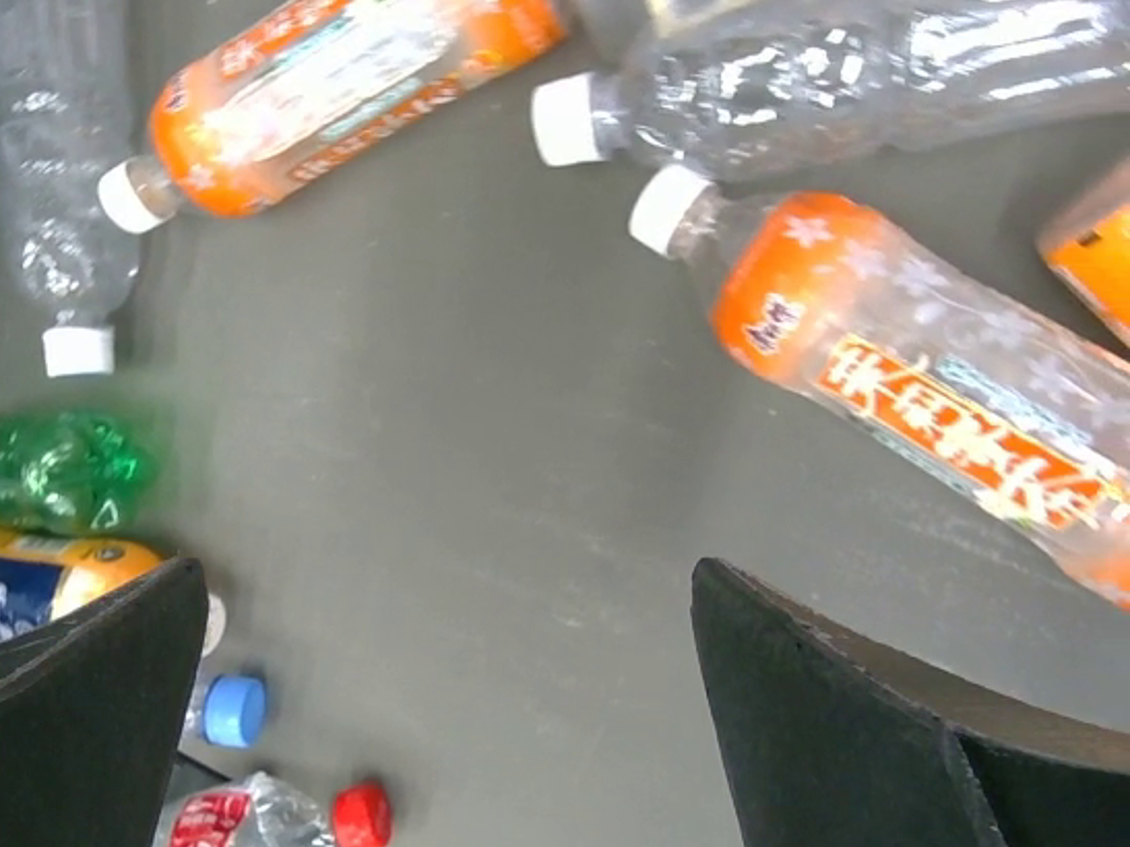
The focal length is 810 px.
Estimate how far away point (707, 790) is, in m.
0.330
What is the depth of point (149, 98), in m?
0.409
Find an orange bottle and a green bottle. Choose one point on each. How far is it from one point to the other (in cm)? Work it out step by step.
Orange bottle: pixel (383, 40), depth ~ 30.0 cm
Green bottle: pixel (67, 469), depth ~ 37.1 cm
Difference in the image plane ~ 22.2 cm
Depth difference = 37.1 - 30.0 = 7.1 cm
Distance = sqrt(difference in the image plane**2 + depth difference**2) = sqrt(22.2**2 + 7.1**2) = 23.3 cm
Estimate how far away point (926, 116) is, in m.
0.253
